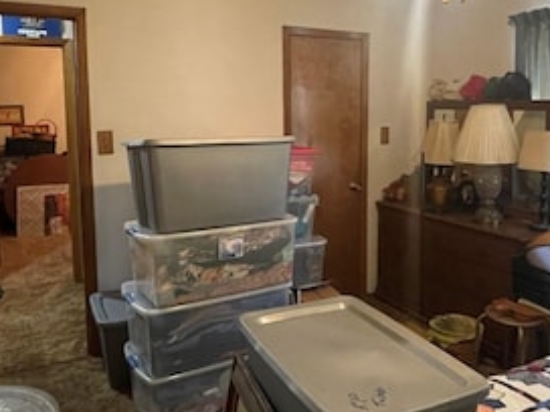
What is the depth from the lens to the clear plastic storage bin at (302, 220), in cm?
298.6
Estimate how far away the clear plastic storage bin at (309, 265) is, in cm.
302.7
